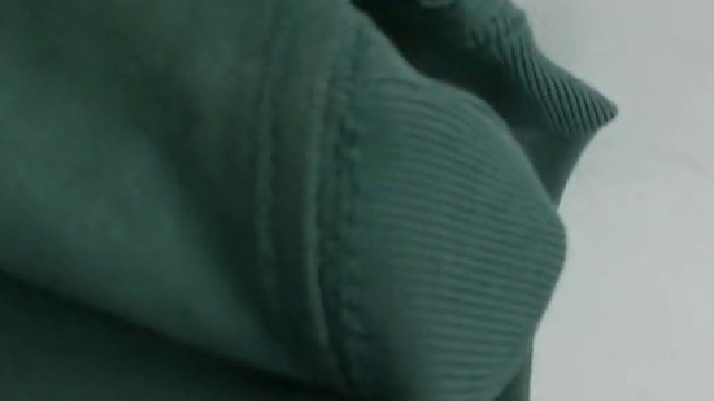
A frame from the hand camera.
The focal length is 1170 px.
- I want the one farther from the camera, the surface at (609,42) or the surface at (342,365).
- the surface at (609,42)
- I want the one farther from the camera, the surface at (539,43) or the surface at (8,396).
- the surface at (539,43)
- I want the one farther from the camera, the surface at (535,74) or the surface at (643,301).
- the surface at (643,301)
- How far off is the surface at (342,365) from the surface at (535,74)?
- 61 millimeters
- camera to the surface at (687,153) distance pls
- 173 millimeters
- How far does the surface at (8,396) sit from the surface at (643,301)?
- 96 millimeters
